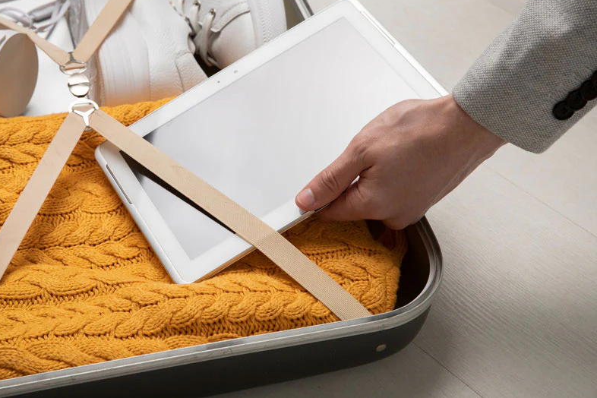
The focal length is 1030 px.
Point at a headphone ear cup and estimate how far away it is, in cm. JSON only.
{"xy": [3, 72], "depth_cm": 83.6}
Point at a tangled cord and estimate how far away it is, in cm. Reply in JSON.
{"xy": [14, 14], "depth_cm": 96.0}
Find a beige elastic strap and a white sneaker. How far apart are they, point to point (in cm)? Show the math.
Beige elastic strap: pixel (232, 217), depth ≈ 73.7 cm
White sneaker: pixel (137, 33), depth ≈ 85.9 cm
Difference across the image ≈ 16.4 cm
Depth difference = 85.9 − 73.7 = 12.2 cm
Distance = √(difference across the image² + depth difference²) = √(16.4² + 12.2²) = 20.4 cm
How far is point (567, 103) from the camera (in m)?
0.675
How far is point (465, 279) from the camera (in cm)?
83.5
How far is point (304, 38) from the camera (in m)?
0.810
